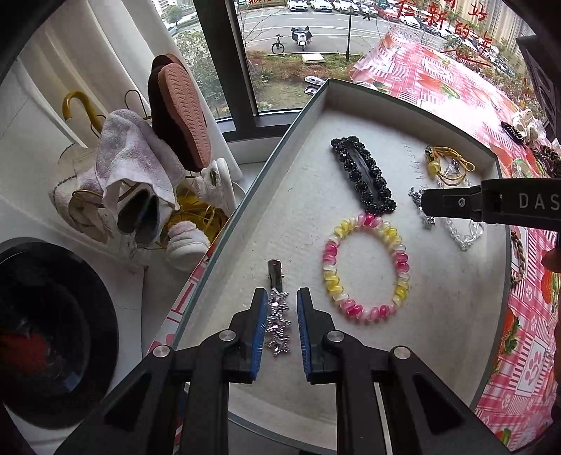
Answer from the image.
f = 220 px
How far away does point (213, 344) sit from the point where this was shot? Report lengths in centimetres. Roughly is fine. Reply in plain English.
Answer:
The range from the camera to point (213, 344) is 7 centimetres.
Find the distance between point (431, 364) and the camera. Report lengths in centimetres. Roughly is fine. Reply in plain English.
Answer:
In this image, the depth of point (431, 364) is roughly 11 centimetres.
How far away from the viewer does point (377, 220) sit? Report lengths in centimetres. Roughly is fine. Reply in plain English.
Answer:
The distance between the lens and point (377, 220) is 15 centimetres.
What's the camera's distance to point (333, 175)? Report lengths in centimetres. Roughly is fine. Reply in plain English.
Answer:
The depth of point (333, 175) is 17 centimetres.
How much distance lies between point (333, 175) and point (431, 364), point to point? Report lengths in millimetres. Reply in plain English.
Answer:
The distance from point (333, 175) to point (431, 364) is 173 millimetres.
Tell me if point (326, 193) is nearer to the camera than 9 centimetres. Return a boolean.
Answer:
false
